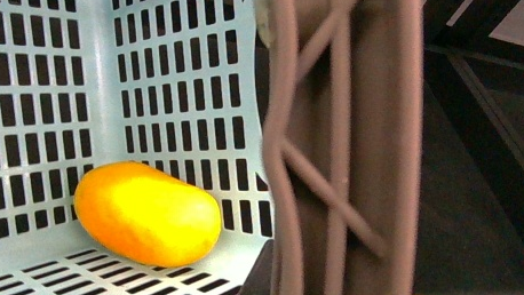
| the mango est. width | 0.059 meters |
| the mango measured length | 0.100 meters |
